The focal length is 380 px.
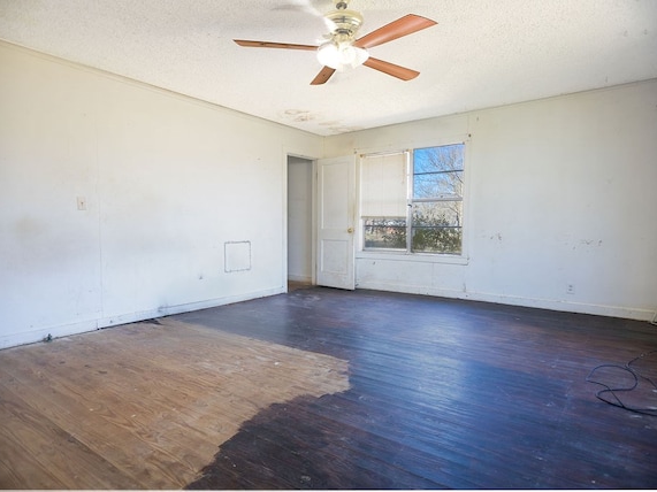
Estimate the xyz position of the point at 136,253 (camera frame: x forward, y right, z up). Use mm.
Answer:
(4259, -2158, -85)

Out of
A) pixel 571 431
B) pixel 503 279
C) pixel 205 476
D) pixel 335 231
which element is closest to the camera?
pixel 205 476

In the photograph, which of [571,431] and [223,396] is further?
[223,396]

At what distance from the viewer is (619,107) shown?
434cm

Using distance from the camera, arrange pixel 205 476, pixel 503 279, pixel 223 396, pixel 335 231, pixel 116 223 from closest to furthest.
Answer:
pixel 205 476 → pixel 223 396 → pixel 116 223 → pixel 503 279 → pixel 335 231

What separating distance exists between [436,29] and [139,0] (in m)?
2.22

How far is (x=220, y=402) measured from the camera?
237cm

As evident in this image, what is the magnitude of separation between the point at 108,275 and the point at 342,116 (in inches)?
144

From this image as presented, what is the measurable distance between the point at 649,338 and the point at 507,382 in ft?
6.87

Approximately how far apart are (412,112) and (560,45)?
220cm

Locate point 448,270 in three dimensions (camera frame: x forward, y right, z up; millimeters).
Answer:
(5624, 1774, -367)

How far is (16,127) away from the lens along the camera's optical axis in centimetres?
337

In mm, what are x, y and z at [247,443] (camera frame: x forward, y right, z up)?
(1926, -409, -1003)

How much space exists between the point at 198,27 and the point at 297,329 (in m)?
2.90

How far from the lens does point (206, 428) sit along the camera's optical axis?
207 centimetres

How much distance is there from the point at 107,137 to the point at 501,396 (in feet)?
14.1

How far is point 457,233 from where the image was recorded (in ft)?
18.4

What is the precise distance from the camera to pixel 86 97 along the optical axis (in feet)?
12.5

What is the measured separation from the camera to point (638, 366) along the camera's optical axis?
3.00m

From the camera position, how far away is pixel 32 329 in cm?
351

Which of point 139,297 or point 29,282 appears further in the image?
point 139,297

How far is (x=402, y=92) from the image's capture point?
4490mm

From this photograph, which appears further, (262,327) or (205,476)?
(262,327)
